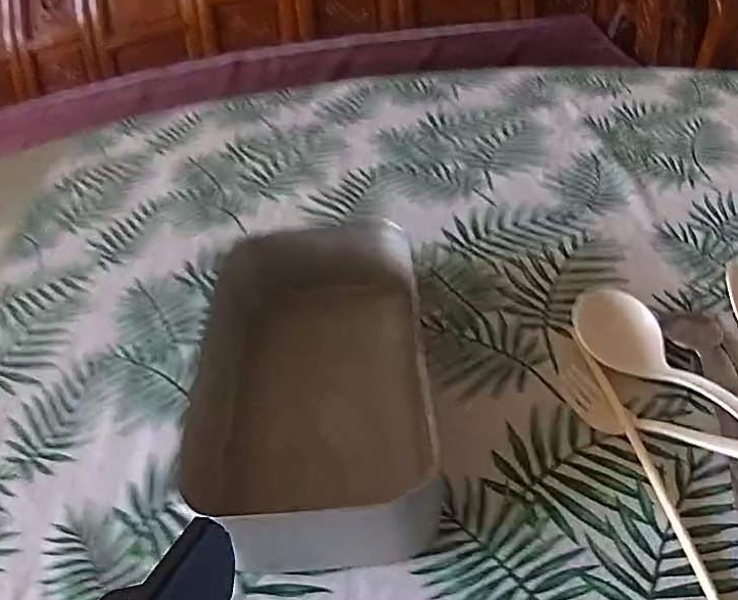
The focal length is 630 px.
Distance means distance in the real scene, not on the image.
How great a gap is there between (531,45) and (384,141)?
0.68 meters

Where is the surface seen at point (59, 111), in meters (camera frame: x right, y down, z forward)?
(-0.685, -0.407, 1.209)

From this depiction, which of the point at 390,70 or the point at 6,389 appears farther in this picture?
the point at 390,70

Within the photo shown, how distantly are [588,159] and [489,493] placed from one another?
0.36 meters

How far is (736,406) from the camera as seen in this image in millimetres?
292

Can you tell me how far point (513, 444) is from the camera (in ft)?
1.06

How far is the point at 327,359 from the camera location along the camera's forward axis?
386mm

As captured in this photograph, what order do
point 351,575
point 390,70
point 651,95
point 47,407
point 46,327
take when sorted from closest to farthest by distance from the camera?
point 351,575, point 47,407, point 46,327, point 651,95, point 390,70

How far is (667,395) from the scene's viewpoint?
331 millimetres

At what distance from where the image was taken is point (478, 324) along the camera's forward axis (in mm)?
397

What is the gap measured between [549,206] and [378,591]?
1.104 ft

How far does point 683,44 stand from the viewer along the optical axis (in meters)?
0.87

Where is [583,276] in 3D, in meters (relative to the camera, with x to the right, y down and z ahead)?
(0.148, -0.017, 0.420)

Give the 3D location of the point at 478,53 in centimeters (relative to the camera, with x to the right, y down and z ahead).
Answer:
(19.1, -46.5, 110.6)

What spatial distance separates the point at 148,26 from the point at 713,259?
4.303ft

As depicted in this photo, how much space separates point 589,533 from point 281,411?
184mm

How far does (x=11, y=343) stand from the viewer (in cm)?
44.8

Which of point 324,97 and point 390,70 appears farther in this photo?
point 390,70

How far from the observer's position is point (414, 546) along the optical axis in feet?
0.89

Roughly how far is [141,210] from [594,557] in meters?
0.49

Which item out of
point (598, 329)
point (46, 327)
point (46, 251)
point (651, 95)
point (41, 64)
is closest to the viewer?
point (598, 329)

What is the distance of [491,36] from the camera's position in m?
1.19

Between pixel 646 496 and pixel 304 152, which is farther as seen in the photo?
pixel 304 152
